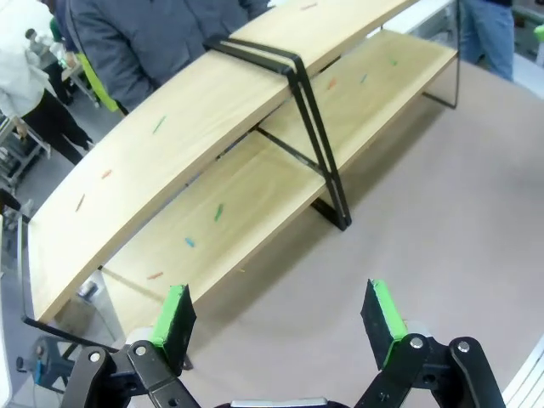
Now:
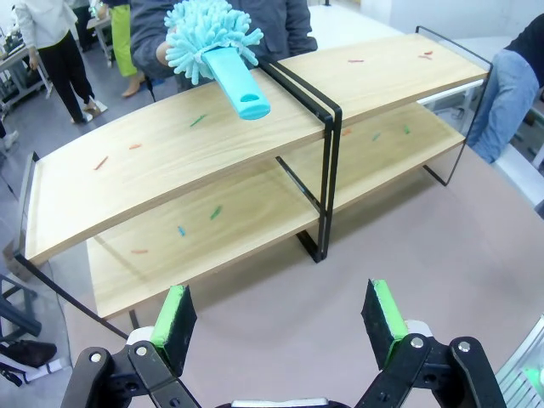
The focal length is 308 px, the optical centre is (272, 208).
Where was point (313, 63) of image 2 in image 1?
[265, 24]
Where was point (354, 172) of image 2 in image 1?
[351, 122]
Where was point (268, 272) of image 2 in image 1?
[296, 255]
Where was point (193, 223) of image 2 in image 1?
[199, 230]
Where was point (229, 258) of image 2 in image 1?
[244, 255]
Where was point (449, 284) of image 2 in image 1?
[490, 210]
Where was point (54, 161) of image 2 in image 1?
[43, 215]
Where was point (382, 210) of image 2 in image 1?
[396, 154]
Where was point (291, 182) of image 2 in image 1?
[288, 154]
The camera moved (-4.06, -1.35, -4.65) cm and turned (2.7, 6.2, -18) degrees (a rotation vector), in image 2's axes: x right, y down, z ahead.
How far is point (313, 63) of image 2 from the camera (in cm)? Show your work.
Same point in image 1: (265, 24)
Lens distortion: too large to triangulate
Depth ≈ 46.6 cm
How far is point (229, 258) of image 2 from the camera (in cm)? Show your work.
Same point in image 1: (244, 255)
Lens distortion: small
Corrected for the turn = (244, 255) rotated by (-2.7, -6.2, 18) degrees = (194, 254)
Disparity in x = 194 - 229 = -35 px
Pixels from centre = 194 - 272 = -78 px
Depth = (focal length × move right - pixels from centre × move ahead) / disparity = (308 × (-4.06) - (-78) × (-4.65)) / (-35) = (-1250.48 - 362.7) / (-35) = -1613.18 / (-35) = 46.1 cm
